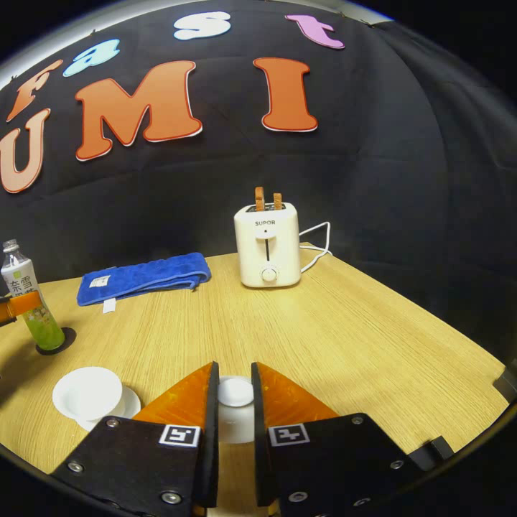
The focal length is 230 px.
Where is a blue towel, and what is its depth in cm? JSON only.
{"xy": [180, 271], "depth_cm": 54.4}
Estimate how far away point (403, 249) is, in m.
0.579
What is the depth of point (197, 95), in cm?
44.8
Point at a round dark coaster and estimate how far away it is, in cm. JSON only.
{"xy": [68, 331], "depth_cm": 35.5}
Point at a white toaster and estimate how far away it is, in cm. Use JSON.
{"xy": [266, 227], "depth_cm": 41.3}
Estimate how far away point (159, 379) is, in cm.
24.0
